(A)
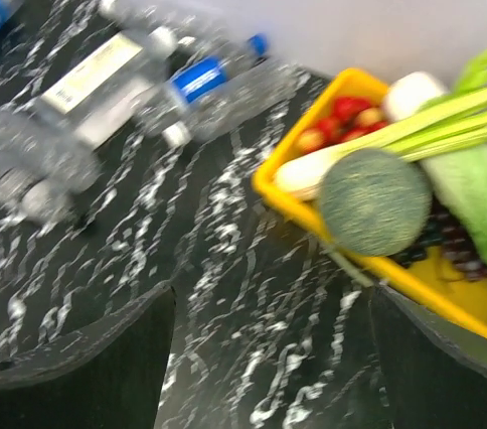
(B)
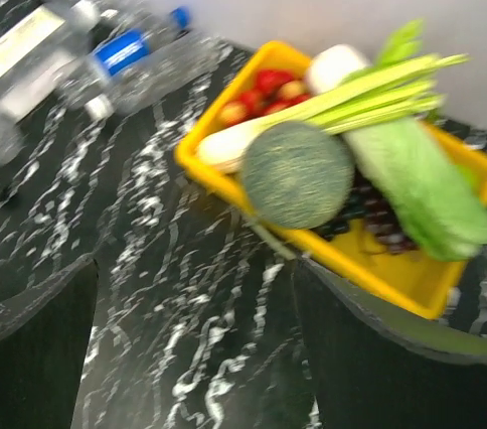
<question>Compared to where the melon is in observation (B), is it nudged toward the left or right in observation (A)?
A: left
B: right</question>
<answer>B</answer>
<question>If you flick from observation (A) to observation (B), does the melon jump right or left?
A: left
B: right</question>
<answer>A</answer>
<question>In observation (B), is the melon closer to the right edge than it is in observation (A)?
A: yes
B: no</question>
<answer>B</answer>
